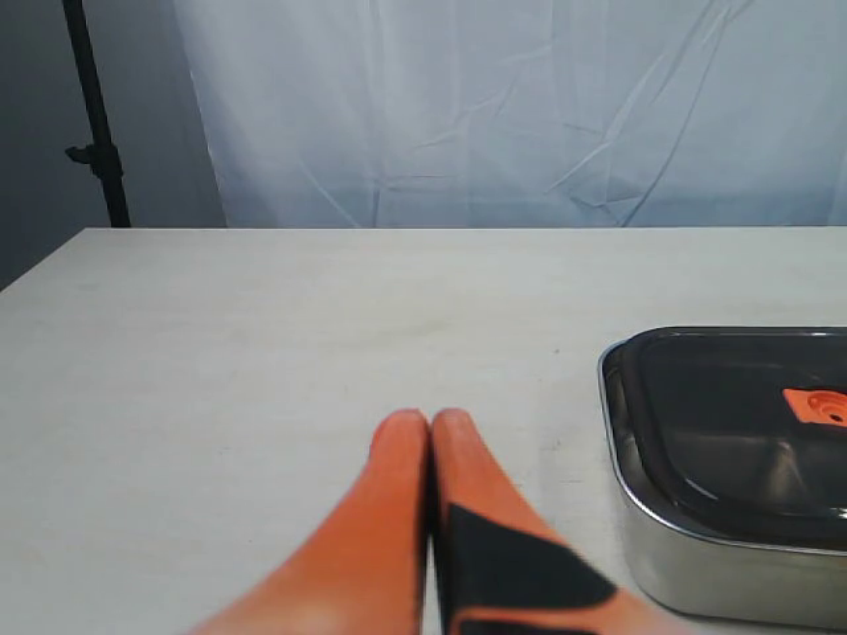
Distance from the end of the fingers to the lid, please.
25.0 centimetres
